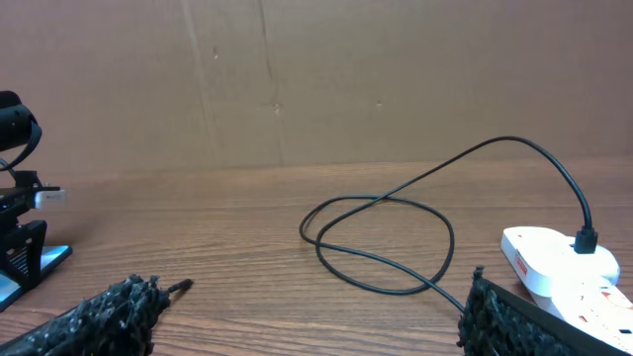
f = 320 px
estimated 3D distance, the point at 419,90 to the point at 339,197 ... 24 centimetres.
the point at 419,90 or the point at 399,207 farther away ... The point at 419,90.
the point at 259,292 or the point at 339,197 in front ... The point at 259,292.
the point at 432,142 depth estimate ... 60 centimetres.
farther from camera (the point at 238,304 vs the point at 409,203) ... The point at 409,203.
3D distance between the point at 399,207 and the point at 409,203 ... 2 centimetres.
